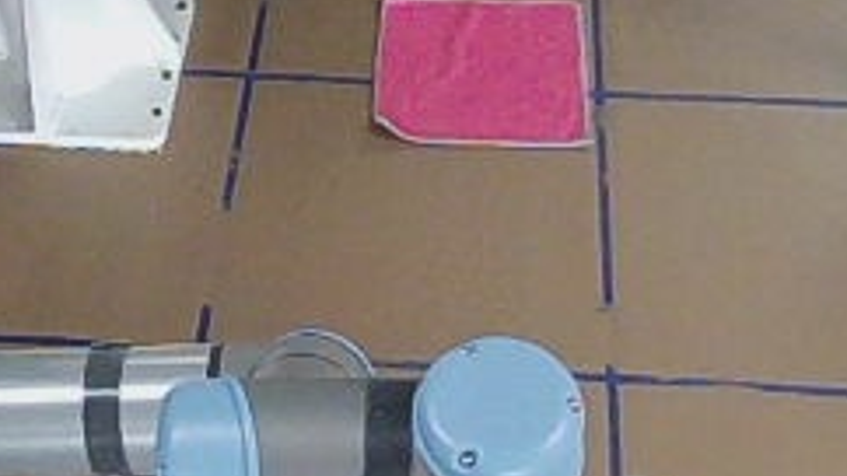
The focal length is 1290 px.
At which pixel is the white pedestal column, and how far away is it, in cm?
(50, 40), 136.2 cm
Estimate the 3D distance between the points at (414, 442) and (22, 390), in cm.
25.3
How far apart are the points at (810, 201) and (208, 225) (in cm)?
63.5
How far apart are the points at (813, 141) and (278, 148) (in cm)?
58.7
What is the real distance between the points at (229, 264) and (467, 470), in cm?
80.1
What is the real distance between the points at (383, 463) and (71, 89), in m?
0.989
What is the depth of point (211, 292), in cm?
129.8
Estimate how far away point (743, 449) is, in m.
1.190
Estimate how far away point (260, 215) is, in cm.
135.3
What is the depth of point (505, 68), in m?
1.480
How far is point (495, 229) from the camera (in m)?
1.344
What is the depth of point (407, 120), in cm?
142.9
